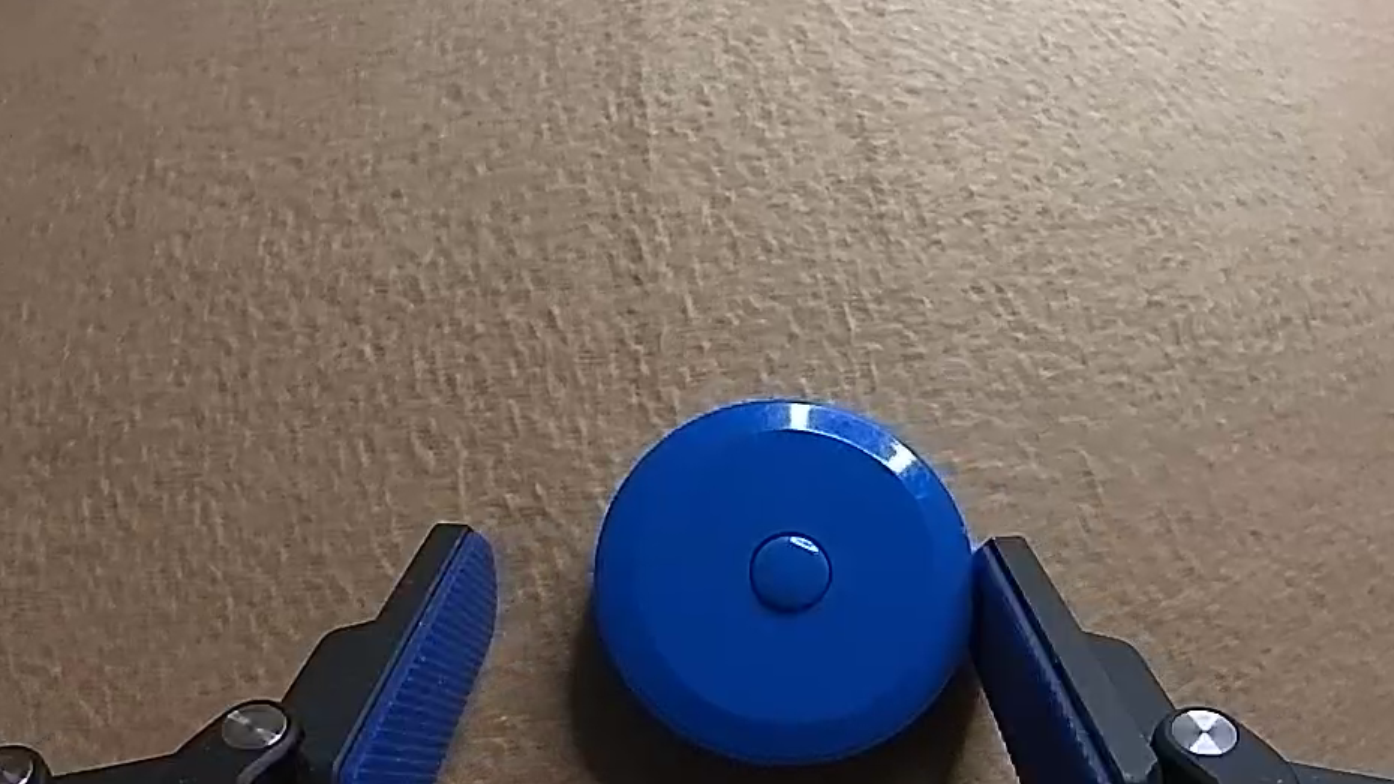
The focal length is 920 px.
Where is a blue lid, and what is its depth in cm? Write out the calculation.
Location: (780, 565)
Edge pixels: (594, 582), (970, 582)
Apparent span = 970 - 594 = 376 px
Actual span ≈ 4.7 cm
Distance from the camera = focal length × actual span / apparent span = 920 × 4.7 / 376 = 11.5 cm
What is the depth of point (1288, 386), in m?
0.147
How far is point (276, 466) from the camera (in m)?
0.127
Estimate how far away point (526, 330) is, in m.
0.142
